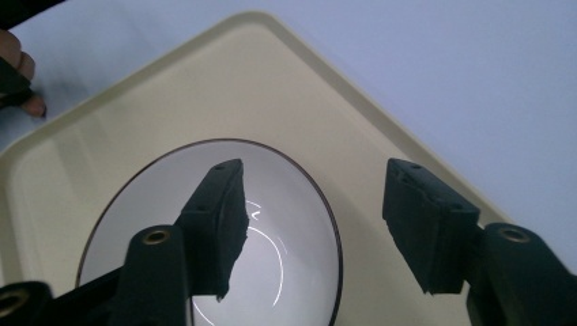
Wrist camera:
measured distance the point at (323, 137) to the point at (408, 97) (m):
0.073
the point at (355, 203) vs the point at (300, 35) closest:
point at (355, 203)
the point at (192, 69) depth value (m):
0.264
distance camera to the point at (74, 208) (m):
0.218
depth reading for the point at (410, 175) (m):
0.087
